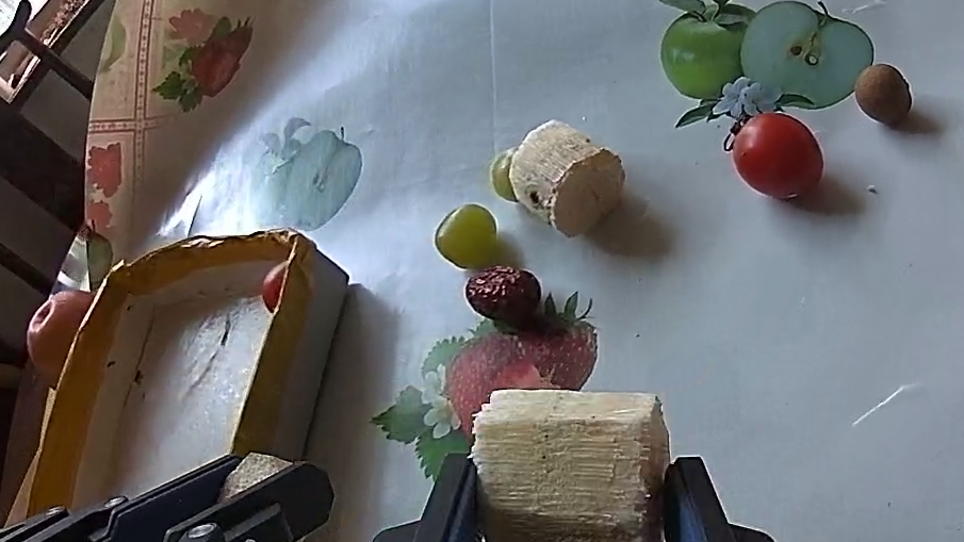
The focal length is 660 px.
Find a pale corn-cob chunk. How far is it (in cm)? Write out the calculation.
Pixel: (571, 478)
Edge pixels: (478, 477), (663, 483)
Apparent size = √((663 − 478)² + (483 − 477)²) = 185 px
True size ≈ 3.4 cm
Depth = focal length × true size / apparent size = 660 × 3.4 / 185 = 12.1 cm
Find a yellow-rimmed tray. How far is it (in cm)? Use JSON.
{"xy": [297, 306], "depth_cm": 26.3}
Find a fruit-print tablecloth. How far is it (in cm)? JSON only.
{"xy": [924, 317], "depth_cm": 18.3}
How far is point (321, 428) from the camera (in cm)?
26.6
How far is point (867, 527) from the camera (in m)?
0.16
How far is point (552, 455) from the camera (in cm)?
11.6
